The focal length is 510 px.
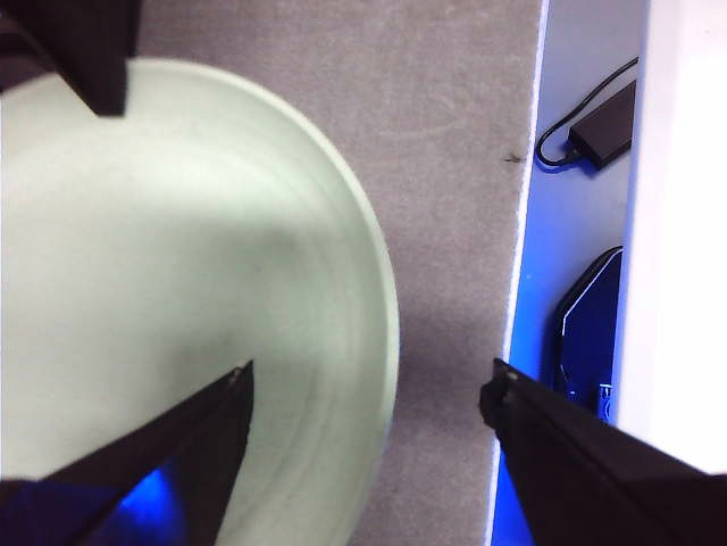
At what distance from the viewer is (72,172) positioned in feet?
0.63

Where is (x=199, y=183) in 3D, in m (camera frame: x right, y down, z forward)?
(-0.064, -0.033, 0.190)

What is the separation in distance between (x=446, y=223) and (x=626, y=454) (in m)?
0.20

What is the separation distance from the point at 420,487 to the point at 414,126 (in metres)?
0.19

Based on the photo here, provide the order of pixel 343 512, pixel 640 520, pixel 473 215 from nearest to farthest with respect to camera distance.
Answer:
pixel 640 520 → pixel 343 512 → pixel 473 215

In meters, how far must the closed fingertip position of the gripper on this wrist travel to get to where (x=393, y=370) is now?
0.03

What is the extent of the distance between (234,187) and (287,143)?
1.12 inches

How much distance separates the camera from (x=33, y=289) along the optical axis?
0.20 metres

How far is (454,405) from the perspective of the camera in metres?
0.26

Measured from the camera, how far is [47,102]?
0.598ft

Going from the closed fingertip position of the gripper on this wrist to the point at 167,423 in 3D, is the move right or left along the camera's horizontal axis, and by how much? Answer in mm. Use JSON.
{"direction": "left", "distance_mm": 38}

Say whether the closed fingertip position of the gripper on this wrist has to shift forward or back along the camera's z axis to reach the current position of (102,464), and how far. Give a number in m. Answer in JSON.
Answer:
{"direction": "back", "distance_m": 0.050}

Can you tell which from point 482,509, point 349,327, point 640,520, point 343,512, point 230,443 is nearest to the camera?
point 640,520

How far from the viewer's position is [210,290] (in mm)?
196

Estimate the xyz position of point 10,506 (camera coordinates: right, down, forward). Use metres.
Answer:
(-0.038, 0.025, 0.054)

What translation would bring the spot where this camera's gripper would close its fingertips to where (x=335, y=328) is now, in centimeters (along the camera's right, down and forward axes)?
(-1.2, -0.8, 4.4)

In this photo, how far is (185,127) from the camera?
7.19 inches

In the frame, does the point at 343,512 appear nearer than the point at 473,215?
Yes

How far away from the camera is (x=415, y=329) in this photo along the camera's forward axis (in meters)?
0.27

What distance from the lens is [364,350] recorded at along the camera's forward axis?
166 mm

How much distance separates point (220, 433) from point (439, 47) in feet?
0.86

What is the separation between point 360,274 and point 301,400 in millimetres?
48

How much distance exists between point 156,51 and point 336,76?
0.452ft

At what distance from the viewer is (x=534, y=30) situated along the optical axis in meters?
0.29

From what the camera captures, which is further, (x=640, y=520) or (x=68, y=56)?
(x=68, y=56)

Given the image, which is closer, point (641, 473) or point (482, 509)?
point (641, 473)

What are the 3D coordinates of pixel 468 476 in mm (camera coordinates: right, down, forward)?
(47, 98, 250)
